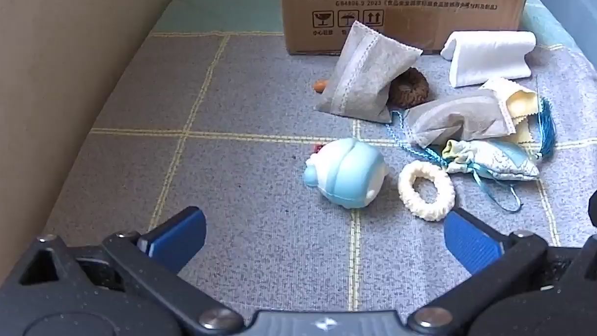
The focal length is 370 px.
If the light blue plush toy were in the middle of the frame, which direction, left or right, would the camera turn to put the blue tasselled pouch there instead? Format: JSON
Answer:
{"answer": "right"}
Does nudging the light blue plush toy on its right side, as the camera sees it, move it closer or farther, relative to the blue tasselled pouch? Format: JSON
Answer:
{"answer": "farther"}
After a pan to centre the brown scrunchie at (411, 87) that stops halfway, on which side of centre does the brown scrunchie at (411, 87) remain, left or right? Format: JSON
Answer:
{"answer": "right"}
